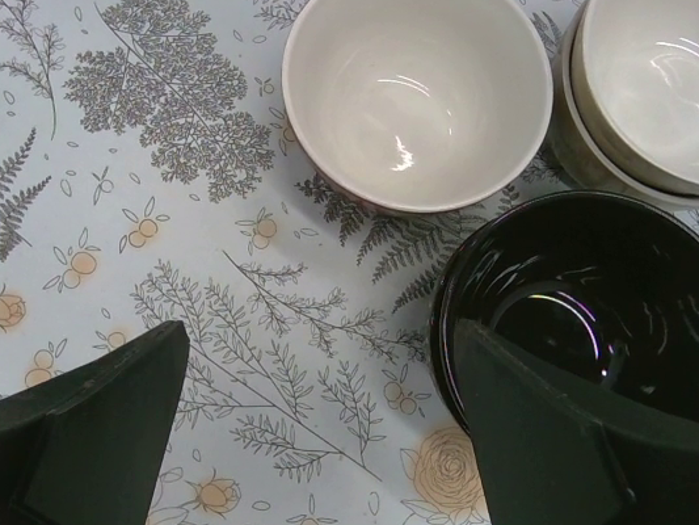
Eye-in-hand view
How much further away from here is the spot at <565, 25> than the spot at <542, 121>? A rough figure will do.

81 mm

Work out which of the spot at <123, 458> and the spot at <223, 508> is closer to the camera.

the spot at <123, 458>

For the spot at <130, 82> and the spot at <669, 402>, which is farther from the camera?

the spot at <130, 82>

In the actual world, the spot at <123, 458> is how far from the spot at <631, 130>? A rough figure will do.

262 mm

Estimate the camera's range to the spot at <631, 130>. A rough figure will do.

257 mm

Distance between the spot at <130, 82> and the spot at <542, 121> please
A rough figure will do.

208 mm

